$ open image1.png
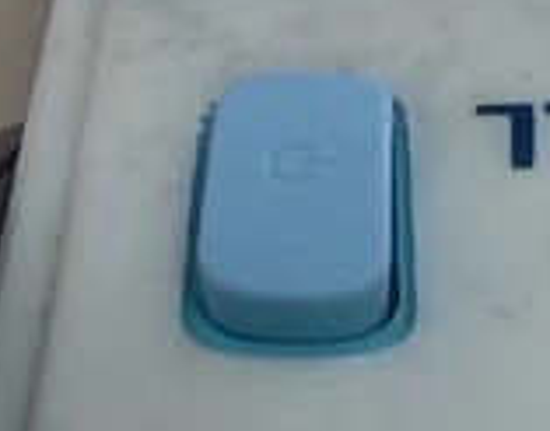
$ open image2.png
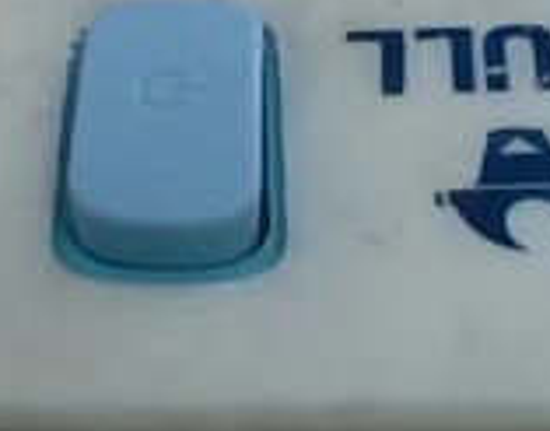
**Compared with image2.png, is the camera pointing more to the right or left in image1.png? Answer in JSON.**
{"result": "left"}

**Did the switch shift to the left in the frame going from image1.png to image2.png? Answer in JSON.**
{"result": "yes"}

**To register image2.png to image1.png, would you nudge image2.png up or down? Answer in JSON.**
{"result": "down"}

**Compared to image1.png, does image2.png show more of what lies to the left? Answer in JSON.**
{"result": "no"}

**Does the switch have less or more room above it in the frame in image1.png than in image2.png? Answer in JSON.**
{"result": "more"}

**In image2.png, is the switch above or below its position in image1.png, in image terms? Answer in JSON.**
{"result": "above"}

